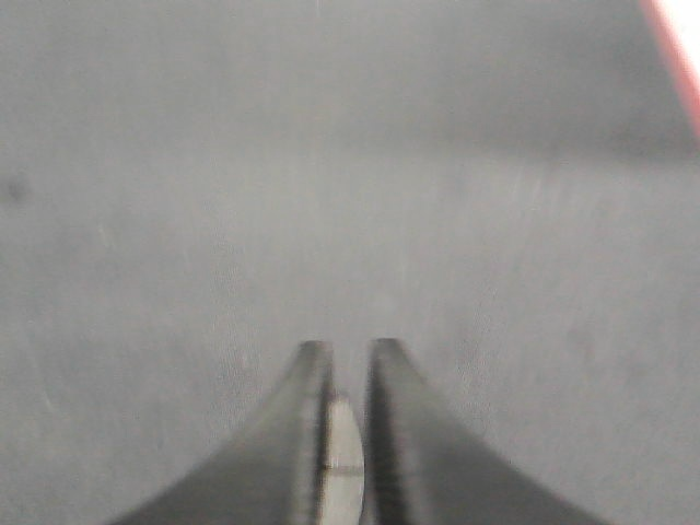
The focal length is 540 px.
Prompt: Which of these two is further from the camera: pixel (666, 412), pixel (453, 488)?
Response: Looks like pixel (666, 412).

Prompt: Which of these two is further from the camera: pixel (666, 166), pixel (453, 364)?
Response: Looks like pixel (666, 166).

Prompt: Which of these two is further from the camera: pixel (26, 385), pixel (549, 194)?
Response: Looks like pixel (549, 194).

